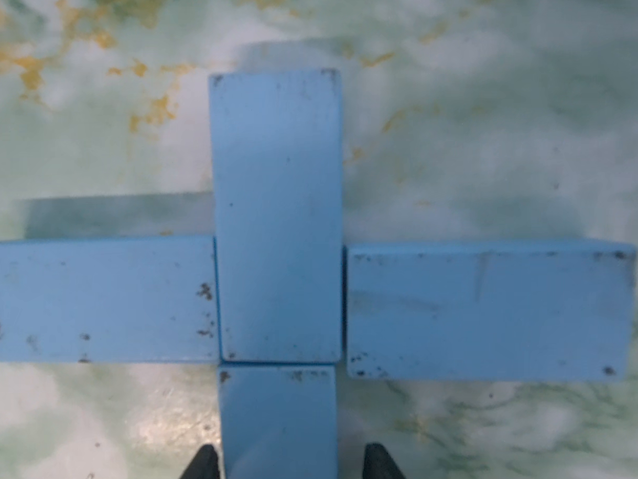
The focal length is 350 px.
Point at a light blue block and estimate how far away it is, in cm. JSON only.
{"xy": [278, 401], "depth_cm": 8.4}
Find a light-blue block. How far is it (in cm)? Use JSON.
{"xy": [110, 300], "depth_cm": 8.7}
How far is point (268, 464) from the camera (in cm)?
8.7
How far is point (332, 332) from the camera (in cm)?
8.2
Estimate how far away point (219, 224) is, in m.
0.08
